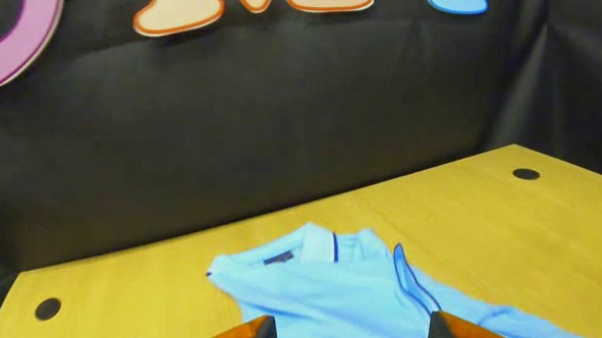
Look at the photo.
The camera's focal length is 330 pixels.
Between the spot at (349,207) and the spot at (412,285), the nearer to the camera turns out to be the spot at (412,285).
Measured in 3D, the distance from the spot at (412,285) to the spot at (349,207) is 21.7 centimetres.
The direct distance between the spot at (401,163) and the spot at (310,15) works out to 32.8 centimetres.
In terms of distance to the camera, between the spot at (401,163) and the spot at (310,15) the larger belongs to the spot at (401,163).
Relative to the camera, the spot at (373,111) sits at a depth of 50.9 centimetres.
Along the camera's viewing axis, the spot at (530,195) is 40.8 centimetres out.
